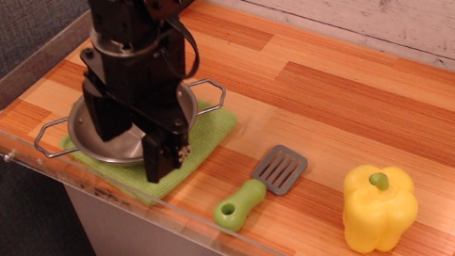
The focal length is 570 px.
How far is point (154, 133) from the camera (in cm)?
37.3
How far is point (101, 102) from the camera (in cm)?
39.5
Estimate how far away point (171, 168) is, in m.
0.406
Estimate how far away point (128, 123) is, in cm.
43.4
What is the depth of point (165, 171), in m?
0.402
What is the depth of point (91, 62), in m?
0.386
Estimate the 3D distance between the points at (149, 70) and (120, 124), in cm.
9.0
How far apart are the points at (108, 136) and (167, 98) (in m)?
0.081
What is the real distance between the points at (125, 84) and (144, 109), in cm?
2.1
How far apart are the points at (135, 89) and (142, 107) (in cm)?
1.4
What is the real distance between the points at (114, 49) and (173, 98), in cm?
5.5
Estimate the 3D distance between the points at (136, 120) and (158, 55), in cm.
5.5
